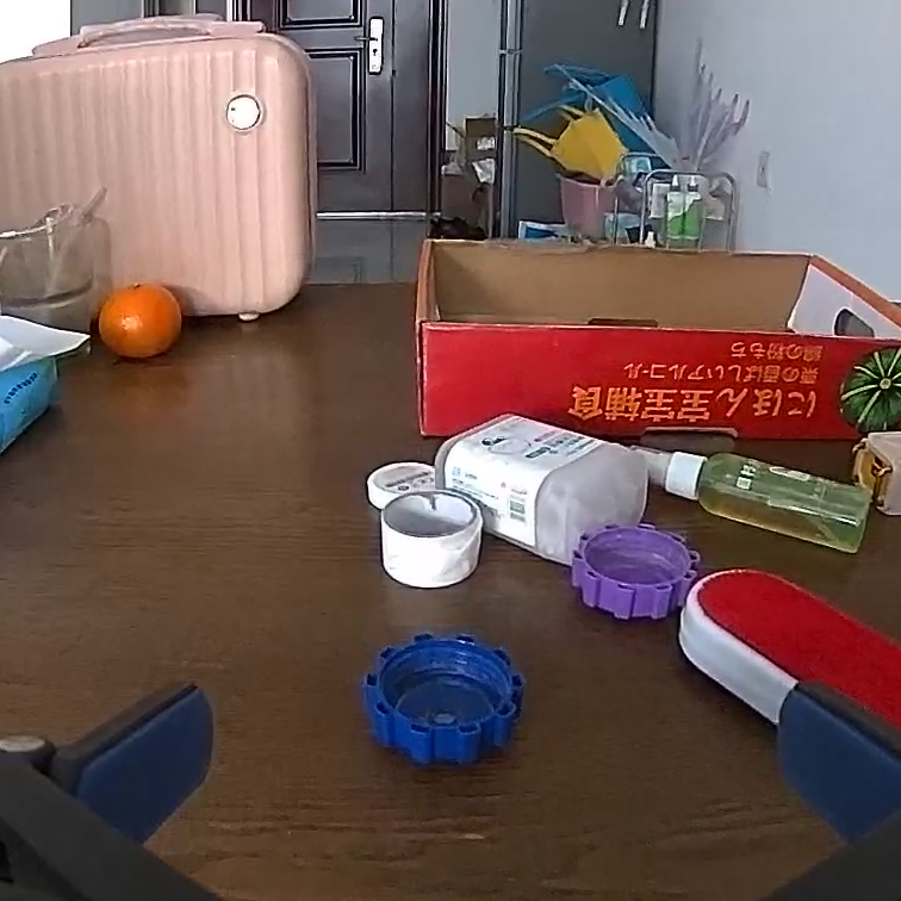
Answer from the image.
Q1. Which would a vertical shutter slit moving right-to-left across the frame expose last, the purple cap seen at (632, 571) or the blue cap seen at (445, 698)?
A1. the blue cap

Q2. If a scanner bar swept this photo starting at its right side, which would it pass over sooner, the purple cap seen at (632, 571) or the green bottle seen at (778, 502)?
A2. the green bottle

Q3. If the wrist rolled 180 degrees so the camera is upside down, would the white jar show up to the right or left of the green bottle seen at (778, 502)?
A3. right

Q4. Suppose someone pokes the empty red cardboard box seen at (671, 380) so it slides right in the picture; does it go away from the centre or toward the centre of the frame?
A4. away from the centre

